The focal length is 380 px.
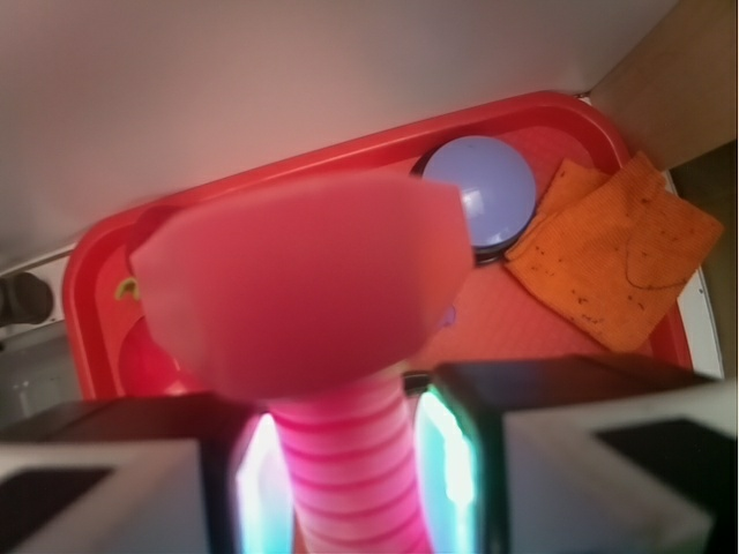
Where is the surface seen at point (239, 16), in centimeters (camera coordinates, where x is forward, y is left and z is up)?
(13.9, 4.2, 10.1)

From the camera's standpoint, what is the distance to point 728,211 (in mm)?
224

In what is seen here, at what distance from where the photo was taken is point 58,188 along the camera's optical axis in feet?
0.701

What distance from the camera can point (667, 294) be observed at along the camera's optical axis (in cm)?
22.4

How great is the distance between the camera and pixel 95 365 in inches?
10.25

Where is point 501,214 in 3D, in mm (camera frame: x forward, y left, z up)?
(226, -90, 41)

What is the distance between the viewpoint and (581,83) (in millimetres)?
248

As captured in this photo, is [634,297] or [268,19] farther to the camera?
[634,297]

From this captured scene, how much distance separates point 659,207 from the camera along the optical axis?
222mm

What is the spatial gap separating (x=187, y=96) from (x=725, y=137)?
273mm

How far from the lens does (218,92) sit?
17.8cm

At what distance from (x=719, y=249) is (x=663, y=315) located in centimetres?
7.5

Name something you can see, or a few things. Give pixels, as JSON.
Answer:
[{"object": "pink toy bolt", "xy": [346, 462]}]

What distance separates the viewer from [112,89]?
0.155 meters

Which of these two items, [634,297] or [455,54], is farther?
[634,297]

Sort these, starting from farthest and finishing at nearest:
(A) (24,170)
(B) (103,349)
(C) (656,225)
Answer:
1. (B) (103,349)
2. (C) (656,225)
3. (A) (24,170)

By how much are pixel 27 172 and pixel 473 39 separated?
24.4 centimetres

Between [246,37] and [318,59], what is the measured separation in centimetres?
3.6
